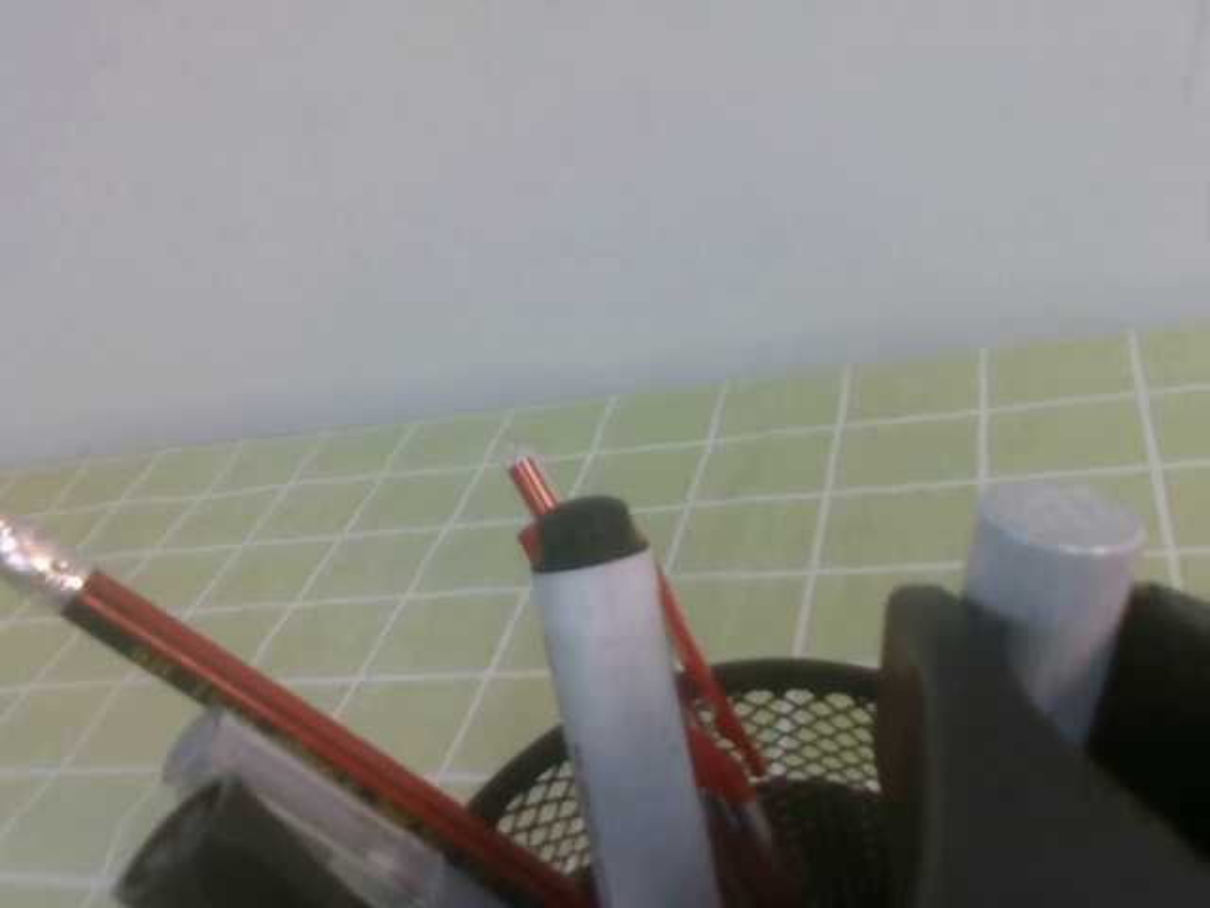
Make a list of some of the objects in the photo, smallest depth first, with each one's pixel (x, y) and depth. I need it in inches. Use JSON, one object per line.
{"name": "red pen", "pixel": [87, 598], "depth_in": 5.5}
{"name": "white marker", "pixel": [594, 581], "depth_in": 5.9}
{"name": "red pen", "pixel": [742, 837], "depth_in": 6.4}
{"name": "black mesh pen holder", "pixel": [812, 723], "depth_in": 7.0}

